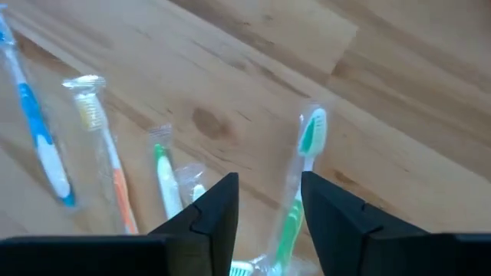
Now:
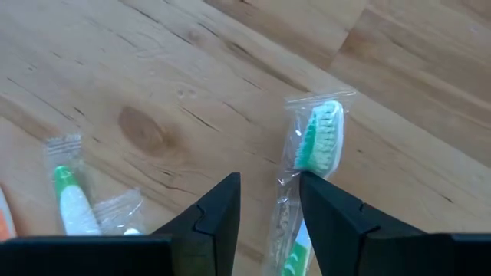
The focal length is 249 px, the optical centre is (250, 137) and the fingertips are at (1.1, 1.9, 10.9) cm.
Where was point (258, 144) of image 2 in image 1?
[280, 131]
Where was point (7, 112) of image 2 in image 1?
[126, 112]
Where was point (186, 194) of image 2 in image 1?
[232, 164]
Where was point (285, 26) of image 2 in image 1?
[298, 59]
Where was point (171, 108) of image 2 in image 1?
[225, 109]
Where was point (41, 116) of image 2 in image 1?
[145, 114]
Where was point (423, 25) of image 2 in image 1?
[383, 59]
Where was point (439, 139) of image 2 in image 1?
[397, 129]
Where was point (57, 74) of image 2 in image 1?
[156, 88]
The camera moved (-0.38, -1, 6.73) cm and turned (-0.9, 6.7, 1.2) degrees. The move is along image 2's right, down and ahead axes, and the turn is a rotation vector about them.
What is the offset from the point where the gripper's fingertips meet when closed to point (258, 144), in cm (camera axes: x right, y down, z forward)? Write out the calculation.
Same point in image 1: (280, 131)
Lens distortion: small
Without the rotation = (280, 131) rotated by (0.9, -6.7, -1.2) degrees = (251, 127)
Parallax in y = 127 - 144 = -17 px
Pixels from centre = 127 - 137 = -10 px
Depth = (focal length × move down - pixels from centre × move ahead) / parallax = (249 × (-1) - (-10) × 6.73) / (-17) = (-249 - (-67.3)) / (-17) = -181.7 / (-17) = 10.7 cm
Right of the camera = (x - centre x) × depth / focal length = (258 - 250) × 10.7 / 249 = 0.3 cm
Down from the camera = (y - centre y) × depth / focal length = (144 - 137) × 10.7 / 249 = 0.3 cm
Offset = (right, down, depth) - fingertips = (0.3, 0.3, 10.7) - (1.1, 1.9, 10.9) = (-0.8, -1.6, -0.2) cm
Between the fingers? maybe
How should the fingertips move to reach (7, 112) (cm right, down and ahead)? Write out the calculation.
Same point in image 1: (126, 112)
Lens distortion: small
Without the rotation = (126, 112) rotated by (0.9, -6.7, -1.2) degrees = (86, 109)
Parallax in x = 86 - 7 = 79 px
Pixels from centre = 86 - 250 = -164 px
Depth = (focal length × move right - pixels from centre × move ahead) / parallax = (249 × (-0.38) - (-164) × 6.73) / 79 = (-94.62 - (-1103.72)) / 79 = 1009.1 / 79 = 12.8 cm
Right of the camera ≈ -12.7 cm
Down from the camera ≈ -1.3 cm
Offset = (right, down, depth) - fingertips = (-12.7, -1.3, 12.8) - (1.1, 1.9, 10.9) = (-13.8, -3.2, 1.9) cm
Between the fingers? no
